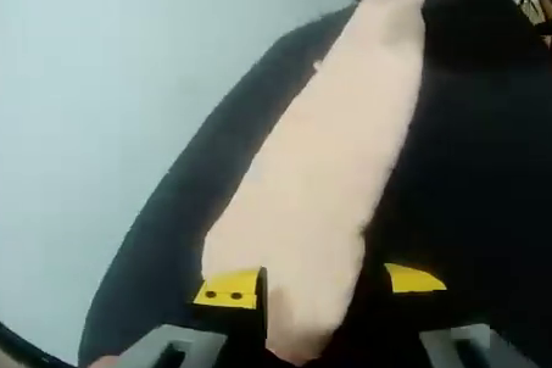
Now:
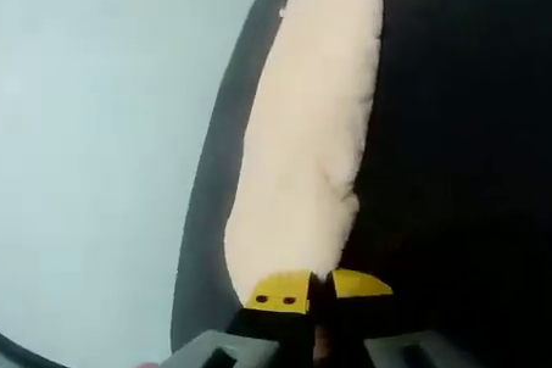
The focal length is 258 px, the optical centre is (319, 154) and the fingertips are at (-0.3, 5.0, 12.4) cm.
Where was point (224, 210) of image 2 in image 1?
[207, 214]
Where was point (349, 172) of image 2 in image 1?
[363, 220]
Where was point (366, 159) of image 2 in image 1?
[378, 215]
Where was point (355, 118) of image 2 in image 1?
[375, 181]
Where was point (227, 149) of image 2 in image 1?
[225, 157]
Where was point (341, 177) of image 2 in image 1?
[352, 225]
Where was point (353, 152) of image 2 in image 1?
[369, 206]
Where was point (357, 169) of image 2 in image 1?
[368, 221]
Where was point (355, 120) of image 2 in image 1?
[375, 181]
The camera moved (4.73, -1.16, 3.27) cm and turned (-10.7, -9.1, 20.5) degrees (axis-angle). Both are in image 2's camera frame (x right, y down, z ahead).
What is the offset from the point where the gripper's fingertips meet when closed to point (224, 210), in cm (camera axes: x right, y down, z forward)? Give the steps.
In image 1: (207, 214)
Lens distortion: significant, but it mostly cancels in the depth
With the camera's turn undone = (207, 214) rotated by (10.7, 9.1, -20.5) degrees = (272, 189)
Parallax in x = 272 - 224 = 48 px
Pixels from centre = 272 - 319 = -47 px
Depth = (focal length · move right - pixels from centre · move ahead) / parallax = (258 · 4.73 - (-47) · 3.27) / 48 = (1220.34 - (-153.69)) / 48 = 1374.03 / 48 = 28.6 cm
Right of the camera ≈ -11.1 cm
Down from the camera ≈ 6.6 cm
From the fingertips = (right, down, depth) - fingertips = (-11.1, 6.6, 28.6) - (-0.3, 5.0, 12.4) = (-10.8, 1.6, 16.2) cm
Between the fingers? no
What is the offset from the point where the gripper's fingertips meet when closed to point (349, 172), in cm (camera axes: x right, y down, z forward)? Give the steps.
In image 1: (363, 220)
Lens distortion: small
With the camera's turn undone = (363, 220) rotated by (10.7, 9.1, -20.5) degrees = (417, 146)
Parallax in x = 417 - 349 = 68 px
Pixels from centre = 417 - 319 = 98 px
Depth = (focal length · move right - pixels from centre · move ahead) / parallax = (258 · 4.73 - 98 · 3.27) / 68 = (1220.34 - 320.46) / 68 = 899.88 / 68 = 13.2 cm
Right of the camera = (x - centre x) · depth / focal length = (349 - 319) · 13.2 / 258 = 1.5 cm
Down from the camera = (y - centre y) · depth / focal length = (172 - 154) · 13.2 / 258 = 0.9 cm
From the fingertips = (right, down, depth) - fingertips = (1.5, 0.9, 13.2) - (-0.3, 5.0, 12.4) = (1.8, -4.1, 0.8) cm
Between the fingers? no
